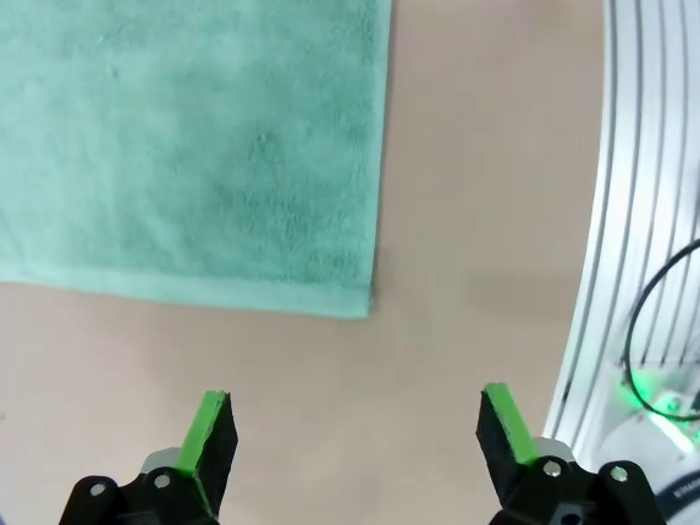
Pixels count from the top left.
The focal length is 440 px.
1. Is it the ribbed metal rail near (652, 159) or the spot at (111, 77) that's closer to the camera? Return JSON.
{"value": "spot at (111, 77)"}
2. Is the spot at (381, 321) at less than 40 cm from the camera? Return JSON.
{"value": true}
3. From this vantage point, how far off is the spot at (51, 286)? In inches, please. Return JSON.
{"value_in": 11.2}
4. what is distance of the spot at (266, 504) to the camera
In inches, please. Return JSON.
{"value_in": 12.5}
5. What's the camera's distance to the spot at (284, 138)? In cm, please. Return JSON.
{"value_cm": 24.5}
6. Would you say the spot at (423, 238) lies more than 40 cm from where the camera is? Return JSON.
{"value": false}
